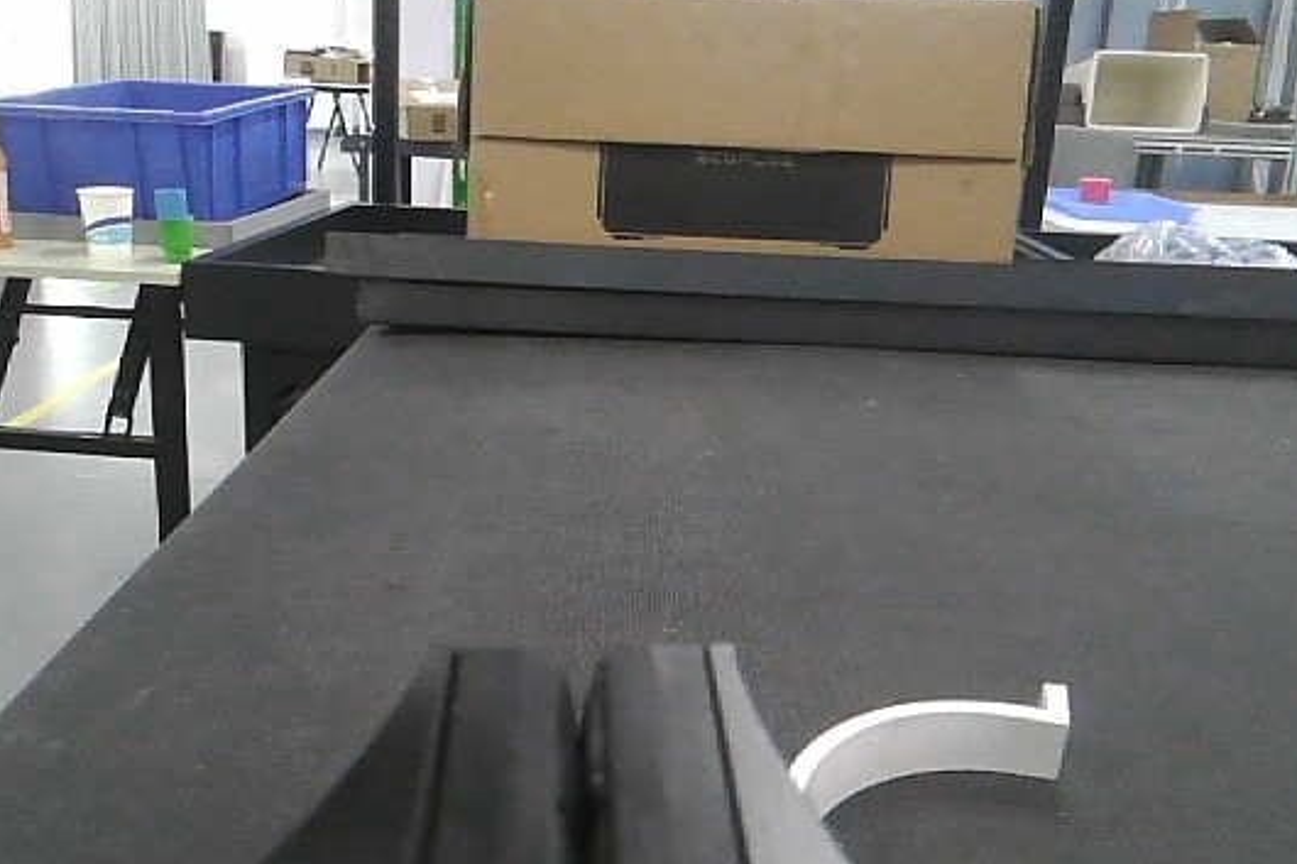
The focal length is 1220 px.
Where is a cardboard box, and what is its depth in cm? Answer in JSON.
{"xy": [718, 118], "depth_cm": 101.0}
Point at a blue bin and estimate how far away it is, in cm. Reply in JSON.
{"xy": [228, 143], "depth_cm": 163.9}
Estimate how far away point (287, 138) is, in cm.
183.6
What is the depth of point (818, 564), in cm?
59.2
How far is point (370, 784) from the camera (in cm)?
9.1
